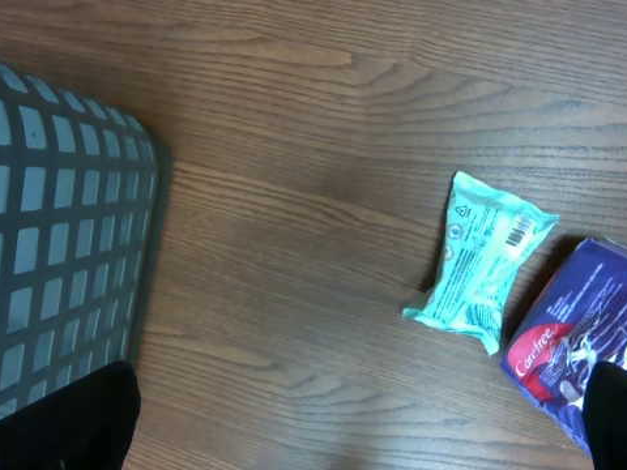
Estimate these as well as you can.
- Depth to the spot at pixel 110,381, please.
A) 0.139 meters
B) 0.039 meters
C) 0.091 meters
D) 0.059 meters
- C
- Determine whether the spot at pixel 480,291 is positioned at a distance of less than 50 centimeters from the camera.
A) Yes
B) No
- A
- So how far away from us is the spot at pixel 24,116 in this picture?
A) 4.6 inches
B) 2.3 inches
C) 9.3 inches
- C
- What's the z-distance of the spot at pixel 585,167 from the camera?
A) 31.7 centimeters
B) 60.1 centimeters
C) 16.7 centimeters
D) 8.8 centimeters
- A
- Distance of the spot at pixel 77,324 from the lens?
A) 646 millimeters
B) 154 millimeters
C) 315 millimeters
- C
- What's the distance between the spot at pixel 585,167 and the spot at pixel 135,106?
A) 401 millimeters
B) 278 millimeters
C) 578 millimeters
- A
